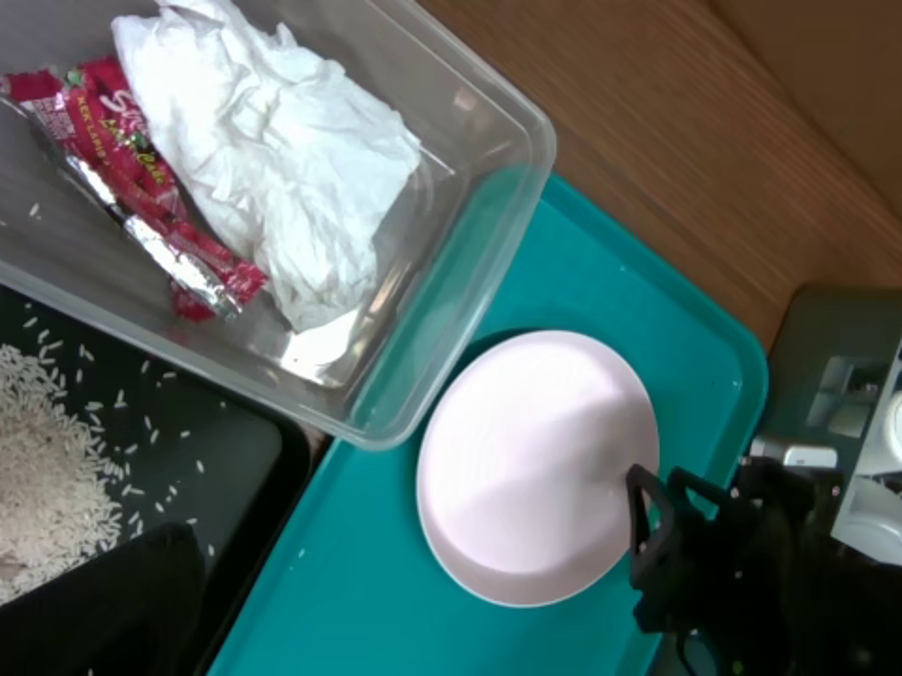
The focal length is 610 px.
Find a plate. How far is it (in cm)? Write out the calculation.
Pixel: (542, 429)
Edge pixels: (485, 597), (584, 337)
Size in the image = √((584 - 485)² + (597 - 337)²) = 278 px
Actual size ≈ 18.9 cm
Depth = focal length × actual size / size in the image = 610 × 18.9 / 278 = 41.5 cm
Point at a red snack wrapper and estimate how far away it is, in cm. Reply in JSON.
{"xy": [83, 102], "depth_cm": 27.2}
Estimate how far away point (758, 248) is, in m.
0.52
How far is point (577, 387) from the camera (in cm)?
43.7
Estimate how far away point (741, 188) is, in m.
0.50
